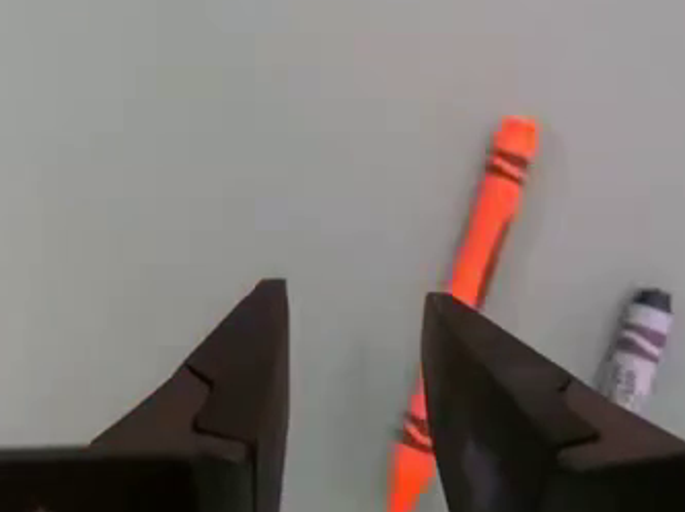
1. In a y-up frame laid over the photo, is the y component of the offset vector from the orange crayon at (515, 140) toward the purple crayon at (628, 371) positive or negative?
Negative
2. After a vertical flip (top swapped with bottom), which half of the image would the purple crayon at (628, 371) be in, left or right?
Right
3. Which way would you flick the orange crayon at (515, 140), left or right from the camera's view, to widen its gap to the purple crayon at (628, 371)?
Left
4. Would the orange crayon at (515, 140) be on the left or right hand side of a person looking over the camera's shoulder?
Right
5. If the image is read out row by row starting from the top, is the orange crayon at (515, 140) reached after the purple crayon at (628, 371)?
No
